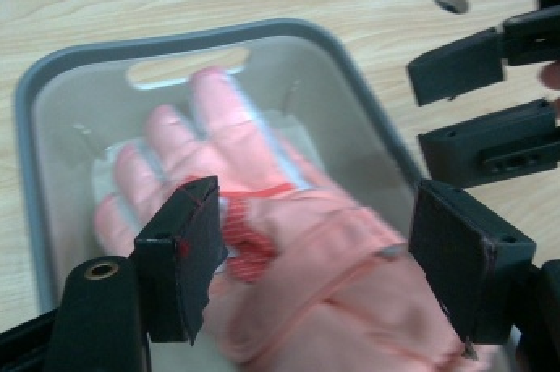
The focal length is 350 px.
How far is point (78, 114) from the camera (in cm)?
22.5
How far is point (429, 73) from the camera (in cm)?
16.6
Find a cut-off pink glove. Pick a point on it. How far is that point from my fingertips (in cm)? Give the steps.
Where the fingertips would meet: at (314, 216), depth ≈ 11.4 cm
Cut-off pink glove: at (324, 316), depth ≈ 12.4 cm
Forward = object depth − fingertip depth = 12.4 − 11.4 = 1.0 cm
Right of the fingertips ≈ 0.4 cm
Down from the fingertips ≈ 3.6 cm
Straight-line distance = √(forward² + right² + down²) = √(1.0² + 0.4² + 3.6²) = 3.8 cm
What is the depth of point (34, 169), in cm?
17.0
